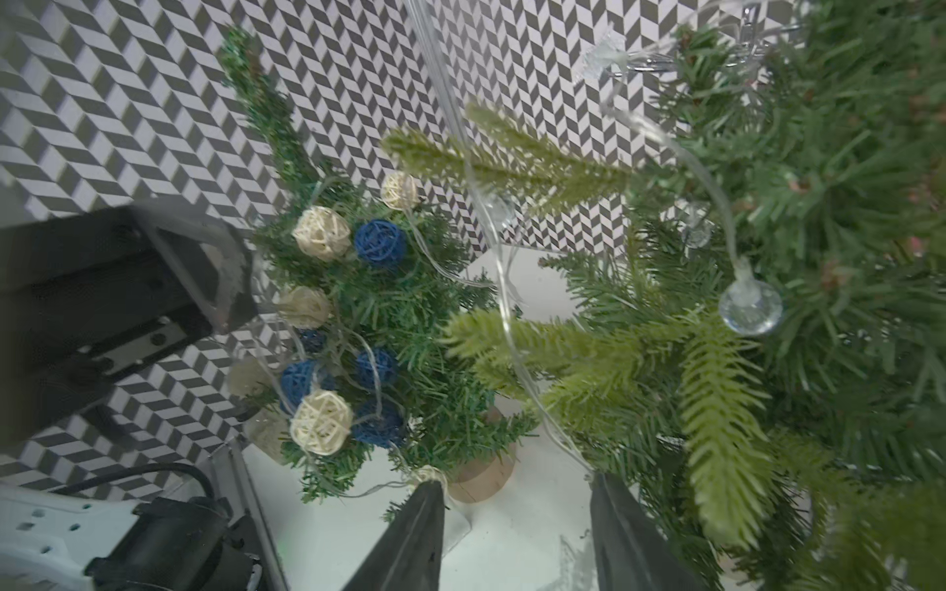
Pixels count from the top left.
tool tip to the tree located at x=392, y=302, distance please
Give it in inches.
6 in.
